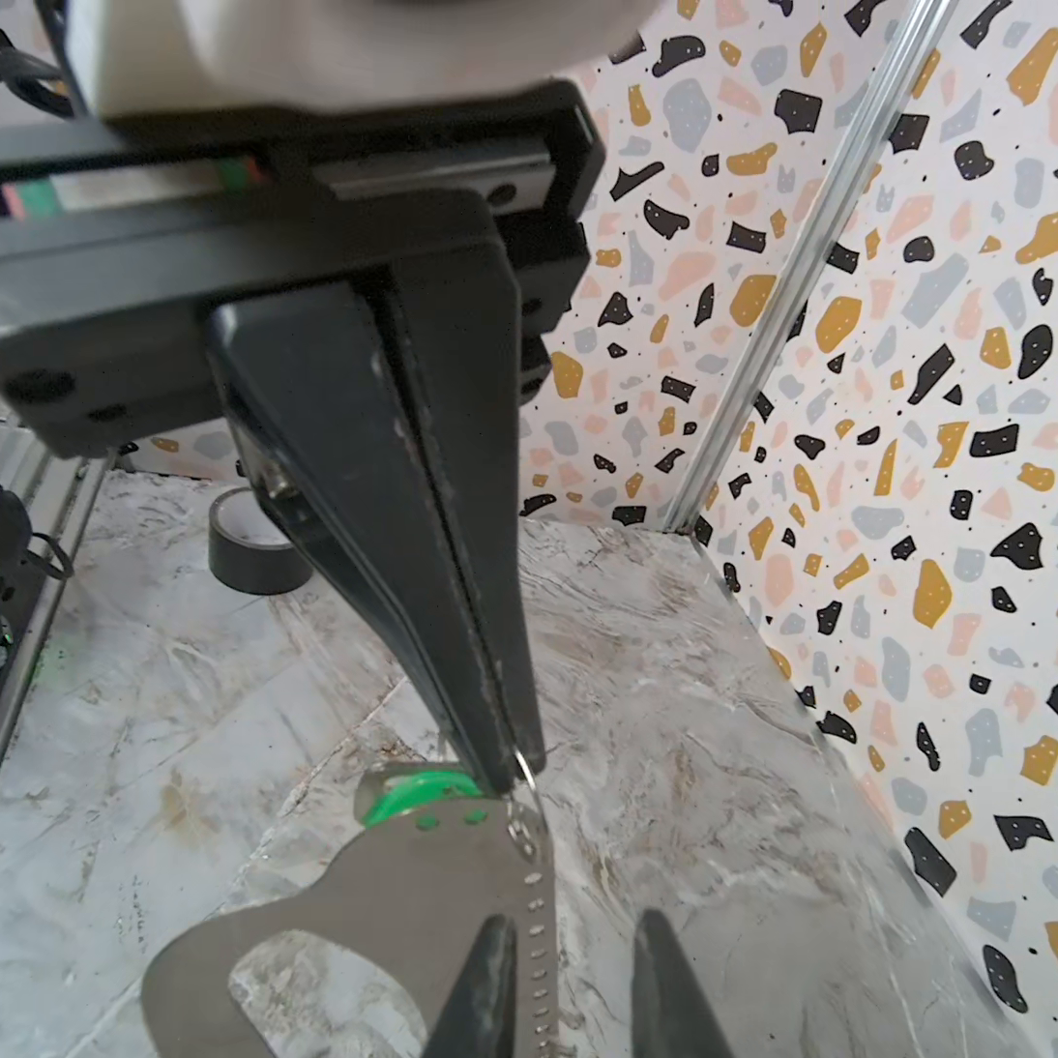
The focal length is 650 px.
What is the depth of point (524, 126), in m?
0.111
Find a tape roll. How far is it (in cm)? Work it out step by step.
Pixel: (257, 562)
Opposite edges: (211, 505), (280, 593)
Size in the image = √((280 − 211)² + (593 − 505)²) = 112 px
Actual size ≈ 9.5 cm
Depth = focal length × actual size / size in the image = 650 × 9.5 / 112 = 55.1 cm
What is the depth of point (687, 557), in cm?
91.7
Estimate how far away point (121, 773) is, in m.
0.435
